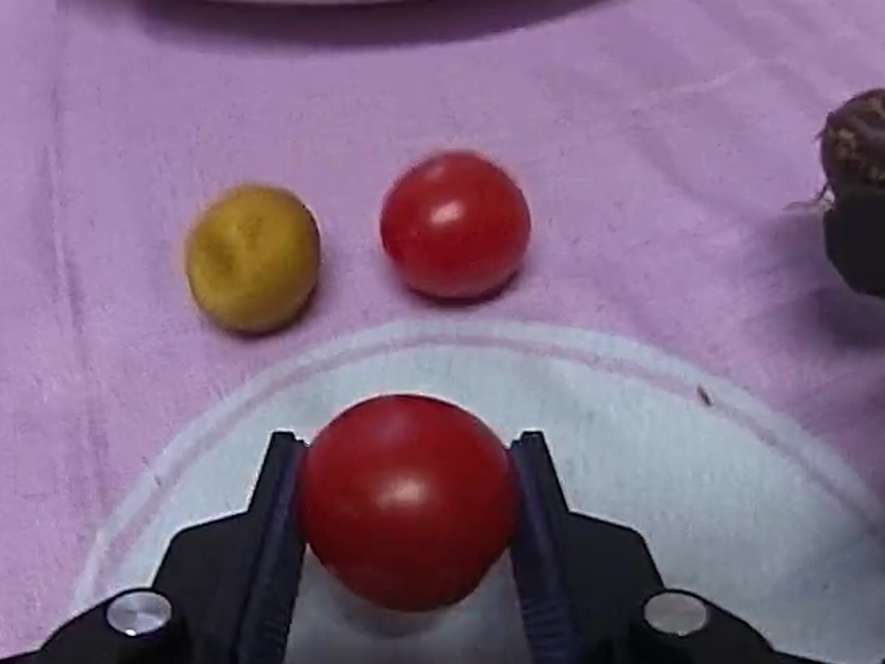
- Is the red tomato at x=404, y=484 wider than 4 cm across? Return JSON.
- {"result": false}
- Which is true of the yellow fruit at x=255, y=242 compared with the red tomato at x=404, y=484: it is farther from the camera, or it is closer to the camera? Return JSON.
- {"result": "farther"}
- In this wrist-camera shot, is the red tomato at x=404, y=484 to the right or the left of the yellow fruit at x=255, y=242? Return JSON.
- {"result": "right"}
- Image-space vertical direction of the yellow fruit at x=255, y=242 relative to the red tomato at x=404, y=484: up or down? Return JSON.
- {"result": "up"}
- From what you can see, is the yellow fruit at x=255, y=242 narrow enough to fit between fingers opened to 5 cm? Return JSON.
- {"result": true}
